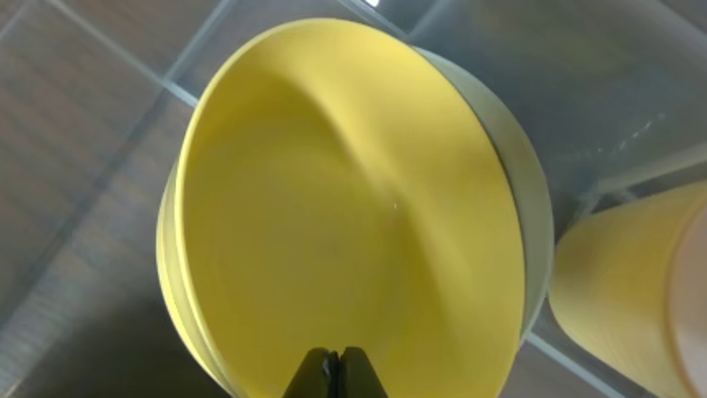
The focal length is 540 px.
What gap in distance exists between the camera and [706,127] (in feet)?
0.513

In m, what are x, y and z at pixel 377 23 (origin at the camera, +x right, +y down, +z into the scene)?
(0.010, -0.074, 0.227)

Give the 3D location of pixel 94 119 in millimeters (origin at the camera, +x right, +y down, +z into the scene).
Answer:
(-104, -32, 209)

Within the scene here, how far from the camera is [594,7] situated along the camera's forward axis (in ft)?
0.469

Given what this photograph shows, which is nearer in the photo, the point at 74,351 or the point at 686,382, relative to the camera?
the point at 686,382

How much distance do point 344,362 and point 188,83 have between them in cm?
16.0

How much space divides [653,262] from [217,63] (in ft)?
0.557

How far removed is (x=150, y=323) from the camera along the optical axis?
0.206 m

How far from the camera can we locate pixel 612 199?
23.1 cm

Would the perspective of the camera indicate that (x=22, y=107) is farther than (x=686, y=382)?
Yes

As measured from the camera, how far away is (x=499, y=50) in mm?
183

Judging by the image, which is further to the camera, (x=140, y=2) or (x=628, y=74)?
(x=140, y=2)

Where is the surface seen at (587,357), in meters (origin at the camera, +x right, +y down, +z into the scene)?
(0.097, 0.066, 0.226)

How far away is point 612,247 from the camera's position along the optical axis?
6.63 inches

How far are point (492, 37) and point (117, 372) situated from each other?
18.6 centimetres

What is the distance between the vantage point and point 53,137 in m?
0.207

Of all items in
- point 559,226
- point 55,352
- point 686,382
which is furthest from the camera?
point 559,226

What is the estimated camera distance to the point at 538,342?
0.735 ft

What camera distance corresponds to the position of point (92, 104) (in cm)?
21.0

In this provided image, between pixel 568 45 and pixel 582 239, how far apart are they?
71 mm

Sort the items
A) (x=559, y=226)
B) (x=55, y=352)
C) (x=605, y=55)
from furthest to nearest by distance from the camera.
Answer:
1. (x=559, y=226)
2. (x=55, y=352)
3. (x=605, y=55)

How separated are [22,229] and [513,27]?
7.67 inches

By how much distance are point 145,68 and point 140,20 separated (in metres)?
0.020
